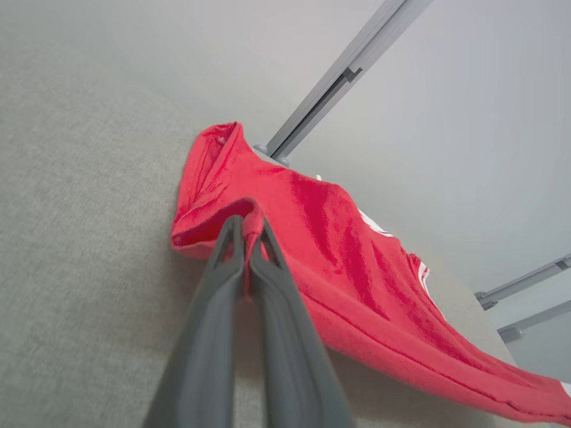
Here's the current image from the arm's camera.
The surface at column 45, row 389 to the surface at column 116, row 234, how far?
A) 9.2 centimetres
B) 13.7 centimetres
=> A)
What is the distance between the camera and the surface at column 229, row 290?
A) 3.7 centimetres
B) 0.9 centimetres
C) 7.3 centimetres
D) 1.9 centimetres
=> C)
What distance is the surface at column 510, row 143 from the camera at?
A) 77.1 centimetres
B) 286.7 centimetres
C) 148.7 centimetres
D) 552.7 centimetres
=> A)
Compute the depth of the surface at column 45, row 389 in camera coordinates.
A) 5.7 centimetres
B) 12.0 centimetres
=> B)
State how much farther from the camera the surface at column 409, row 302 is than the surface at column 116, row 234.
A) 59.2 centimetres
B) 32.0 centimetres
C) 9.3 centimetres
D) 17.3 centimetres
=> D)
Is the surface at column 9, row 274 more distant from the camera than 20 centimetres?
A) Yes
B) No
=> B)
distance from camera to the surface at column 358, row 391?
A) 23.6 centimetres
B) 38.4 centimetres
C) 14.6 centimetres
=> A)
